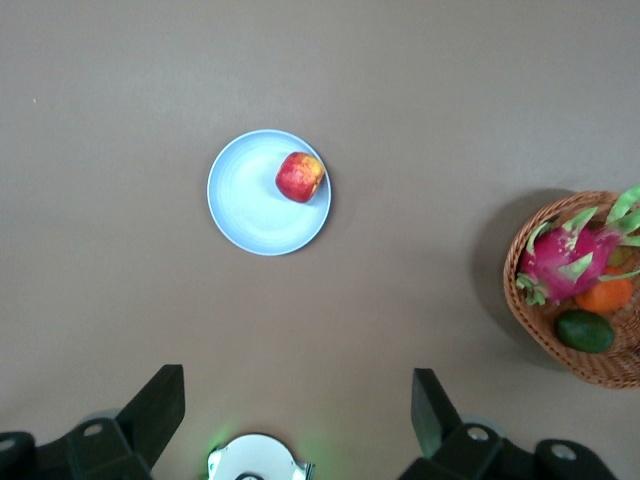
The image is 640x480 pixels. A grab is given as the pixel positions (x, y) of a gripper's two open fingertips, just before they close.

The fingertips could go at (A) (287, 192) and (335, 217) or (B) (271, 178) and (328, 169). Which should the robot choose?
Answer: B

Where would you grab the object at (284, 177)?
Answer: [[275, 165], [324, 189]]

